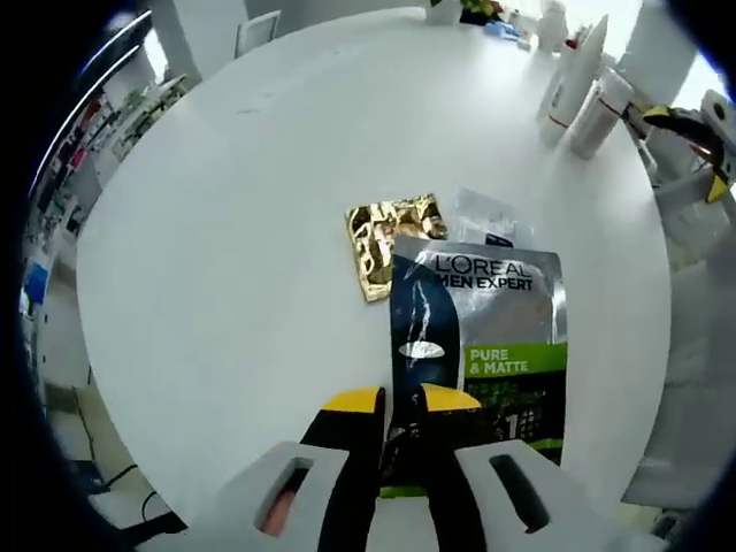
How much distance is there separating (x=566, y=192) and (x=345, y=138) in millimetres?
208

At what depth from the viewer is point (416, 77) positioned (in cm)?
23.8

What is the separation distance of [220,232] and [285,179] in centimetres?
7.0

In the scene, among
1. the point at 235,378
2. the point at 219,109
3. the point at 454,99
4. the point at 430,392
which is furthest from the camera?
the point at 219,109

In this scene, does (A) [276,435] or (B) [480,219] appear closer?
(A) [276,435]

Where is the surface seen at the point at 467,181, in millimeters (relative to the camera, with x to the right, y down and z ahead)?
(58, -78, 170)

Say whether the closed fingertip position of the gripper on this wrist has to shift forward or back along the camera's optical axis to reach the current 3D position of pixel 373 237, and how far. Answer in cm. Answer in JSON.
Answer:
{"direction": "forward", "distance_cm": 2.6}

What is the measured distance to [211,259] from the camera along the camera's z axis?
0.153 m

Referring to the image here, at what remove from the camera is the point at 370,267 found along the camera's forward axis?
0.471 feet

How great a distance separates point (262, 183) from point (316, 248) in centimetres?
9.1

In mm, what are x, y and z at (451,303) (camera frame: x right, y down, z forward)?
(32, 11, 127)

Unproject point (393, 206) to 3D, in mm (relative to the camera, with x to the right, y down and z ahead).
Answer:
(1, -52, 161)

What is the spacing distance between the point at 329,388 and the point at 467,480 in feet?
0.317

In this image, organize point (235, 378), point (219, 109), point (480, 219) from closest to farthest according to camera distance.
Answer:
point (235, 378) → point (480, 219) → point (219, 109)

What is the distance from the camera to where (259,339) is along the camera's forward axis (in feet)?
0.436

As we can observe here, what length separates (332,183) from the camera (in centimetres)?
17.1

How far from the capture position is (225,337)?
0.133 metres

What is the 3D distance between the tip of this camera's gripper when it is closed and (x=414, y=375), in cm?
1.8

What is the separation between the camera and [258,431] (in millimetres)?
113

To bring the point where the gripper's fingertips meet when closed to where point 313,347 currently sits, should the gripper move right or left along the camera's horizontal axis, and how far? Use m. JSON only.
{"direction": "left", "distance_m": 0.043}

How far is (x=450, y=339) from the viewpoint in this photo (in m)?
0.120

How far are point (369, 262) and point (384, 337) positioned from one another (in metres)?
0.045

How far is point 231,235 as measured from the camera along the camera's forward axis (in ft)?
0.521

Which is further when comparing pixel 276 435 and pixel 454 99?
pixel 454 99

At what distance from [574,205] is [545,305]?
11.4cm

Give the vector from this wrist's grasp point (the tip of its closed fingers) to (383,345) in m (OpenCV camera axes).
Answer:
(-0.002, -0.015, 0.008)

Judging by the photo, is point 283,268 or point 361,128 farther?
point 361,128
